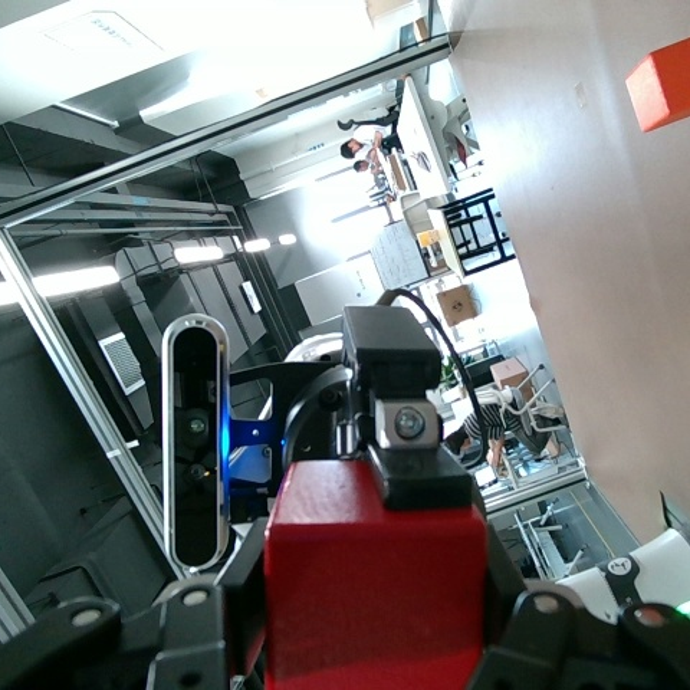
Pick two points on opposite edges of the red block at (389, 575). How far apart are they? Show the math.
True span ≈ 5.0 cm
Opposite edges: (266, 575), (483, 575)
Span in pixels = 483 − 266 = 217 px
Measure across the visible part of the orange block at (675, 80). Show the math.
True span ≈ 5.3 cm
Opposite edges: (663, 47), (689, 115)
Span in pixels = √((689 − 663)² + (115 − 47)²) = 73 px
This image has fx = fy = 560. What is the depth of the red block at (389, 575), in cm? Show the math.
Depth = focal length × true span ÷ span in pixels = 560 × 5.0 ÷ 217 = 12.9 cm
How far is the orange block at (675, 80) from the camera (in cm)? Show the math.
Depth = focal length × true span ÷ span in pixels = 560 × 5.3 ÷ 73 = 40.7 cm
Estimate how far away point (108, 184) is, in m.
1.369
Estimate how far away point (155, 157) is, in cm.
131.8
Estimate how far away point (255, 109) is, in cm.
128.5
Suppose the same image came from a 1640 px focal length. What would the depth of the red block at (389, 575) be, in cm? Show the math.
Depth = focal length × true span ÷ span in pixels = 1640 × 5.0 ÷ 217 = 37.8 cm
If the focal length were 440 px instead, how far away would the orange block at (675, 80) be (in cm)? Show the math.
Depth = focal length × true span ÷ span in pixels = 440 × 5.3 ÷ 73 = 31.9 cm
